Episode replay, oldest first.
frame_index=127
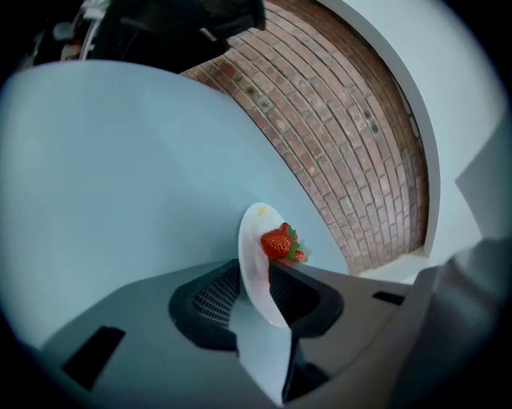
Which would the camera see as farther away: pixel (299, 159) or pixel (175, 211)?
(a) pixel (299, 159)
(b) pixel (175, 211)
(a)
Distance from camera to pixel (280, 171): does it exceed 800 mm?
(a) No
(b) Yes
(a)
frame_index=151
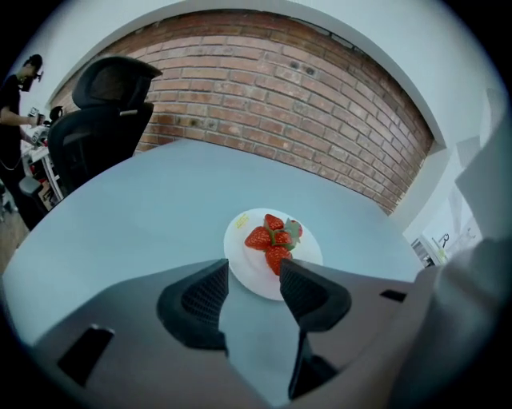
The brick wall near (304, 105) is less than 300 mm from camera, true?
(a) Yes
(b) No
(b)
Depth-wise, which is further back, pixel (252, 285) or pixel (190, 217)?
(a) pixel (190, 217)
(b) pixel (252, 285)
(a)
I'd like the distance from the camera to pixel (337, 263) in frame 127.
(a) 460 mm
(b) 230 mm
(a)
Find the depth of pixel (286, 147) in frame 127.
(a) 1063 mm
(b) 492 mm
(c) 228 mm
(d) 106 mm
(b)
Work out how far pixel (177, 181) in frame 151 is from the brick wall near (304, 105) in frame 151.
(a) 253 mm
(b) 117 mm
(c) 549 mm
(c)
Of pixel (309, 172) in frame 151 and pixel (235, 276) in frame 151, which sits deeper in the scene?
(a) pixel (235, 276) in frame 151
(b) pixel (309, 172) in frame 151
(b)
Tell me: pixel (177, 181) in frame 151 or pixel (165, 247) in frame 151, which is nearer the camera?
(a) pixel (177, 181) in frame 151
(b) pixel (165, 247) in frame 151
(b)
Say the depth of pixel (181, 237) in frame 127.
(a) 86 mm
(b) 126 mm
(a)
